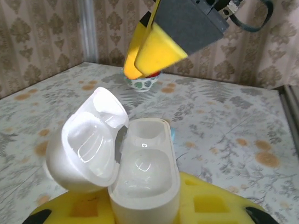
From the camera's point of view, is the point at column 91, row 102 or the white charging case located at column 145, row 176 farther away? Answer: The point at column 91, row 102
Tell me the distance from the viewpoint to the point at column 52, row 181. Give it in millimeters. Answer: 328 mm
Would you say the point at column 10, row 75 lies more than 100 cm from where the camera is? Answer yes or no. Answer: No
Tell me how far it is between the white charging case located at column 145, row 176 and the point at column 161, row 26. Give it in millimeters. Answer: 120 mm
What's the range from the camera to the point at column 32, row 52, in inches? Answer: 25.5 in
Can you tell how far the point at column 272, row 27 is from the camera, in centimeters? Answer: 62.3 cm
